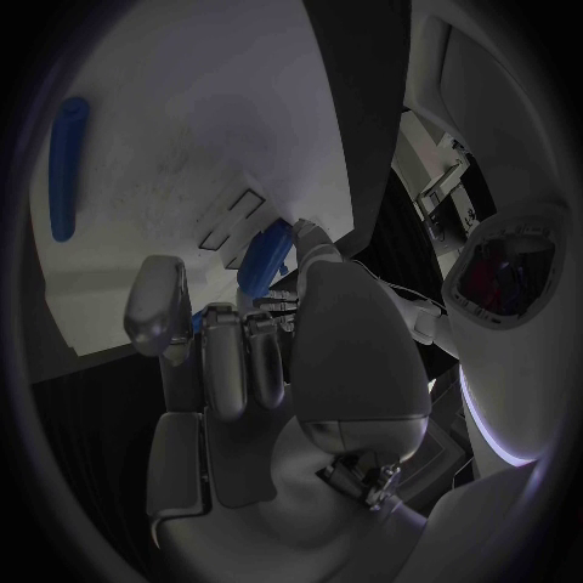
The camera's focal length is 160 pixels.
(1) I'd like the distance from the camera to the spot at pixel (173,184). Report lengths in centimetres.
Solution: 7.2
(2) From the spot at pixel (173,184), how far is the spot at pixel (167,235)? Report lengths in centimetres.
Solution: 3.9
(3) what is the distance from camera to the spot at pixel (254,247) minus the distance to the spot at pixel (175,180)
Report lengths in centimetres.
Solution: 6.2
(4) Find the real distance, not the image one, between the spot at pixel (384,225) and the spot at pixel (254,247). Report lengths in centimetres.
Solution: 133.6
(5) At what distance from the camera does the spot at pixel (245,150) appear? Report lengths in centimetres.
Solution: 8.1
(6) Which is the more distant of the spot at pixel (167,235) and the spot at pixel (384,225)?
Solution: spot at pixel (384,225)
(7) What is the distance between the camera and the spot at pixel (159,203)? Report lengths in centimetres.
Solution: 7.6
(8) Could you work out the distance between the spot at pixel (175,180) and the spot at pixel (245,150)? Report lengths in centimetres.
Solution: 4.3
